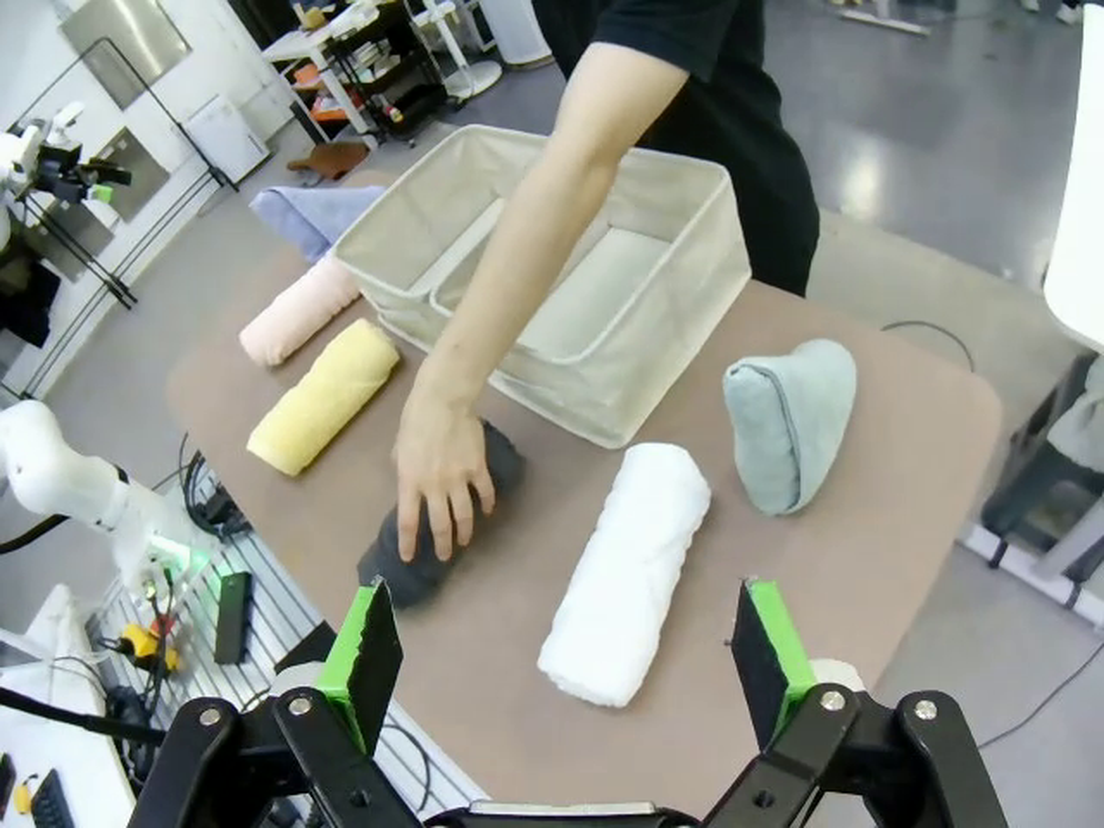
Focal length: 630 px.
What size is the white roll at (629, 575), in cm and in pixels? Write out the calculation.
Real size ≈ 21.9 cm
Edge pixels: (580, 696), (681, 449)
Size in pixels = sqrt((681 - 580)^2 + (696 - 449)^2) = 267 px
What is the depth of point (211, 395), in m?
0.943
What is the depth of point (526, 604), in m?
0.579
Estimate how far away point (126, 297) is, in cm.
336.9
